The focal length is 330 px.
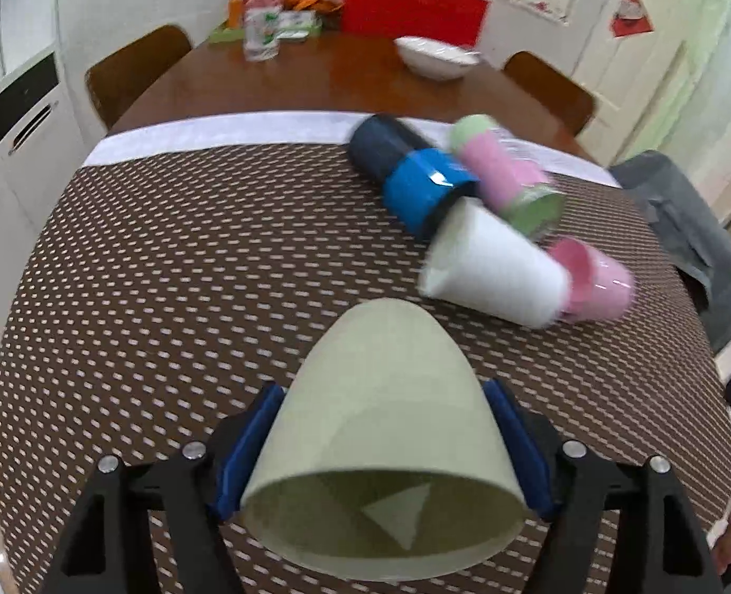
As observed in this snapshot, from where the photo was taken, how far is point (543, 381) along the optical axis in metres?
0.210

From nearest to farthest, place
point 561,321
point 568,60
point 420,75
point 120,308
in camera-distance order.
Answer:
point 120,308
point 561,321
point 420,75
point 568,60

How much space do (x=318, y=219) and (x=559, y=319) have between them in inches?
8.74

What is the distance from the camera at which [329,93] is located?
41.0 centimetres

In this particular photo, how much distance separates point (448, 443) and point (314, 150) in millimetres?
322

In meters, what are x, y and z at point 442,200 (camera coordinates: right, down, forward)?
(0.054, -0.069, 0.221)

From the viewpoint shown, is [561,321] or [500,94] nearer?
[561,321]

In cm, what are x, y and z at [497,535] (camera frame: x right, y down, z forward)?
(3.9, 7.3, 7.4)

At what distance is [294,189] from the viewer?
10.98 inches

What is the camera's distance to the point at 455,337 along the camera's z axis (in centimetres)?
22.1

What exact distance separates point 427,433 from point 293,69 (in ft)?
1.971

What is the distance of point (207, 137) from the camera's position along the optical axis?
31.2cm

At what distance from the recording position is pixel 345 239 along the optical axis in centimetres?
25.5

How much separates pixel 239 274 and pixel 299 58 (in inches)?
21.03

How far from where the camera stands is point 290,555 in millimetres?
77

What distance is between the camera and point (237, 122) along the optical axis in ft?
1.097

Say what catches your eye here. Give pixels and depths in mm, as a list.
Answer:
- pale green cup [385, 421]: 69 mm

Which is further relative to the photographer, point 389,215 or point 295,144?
point 295,144
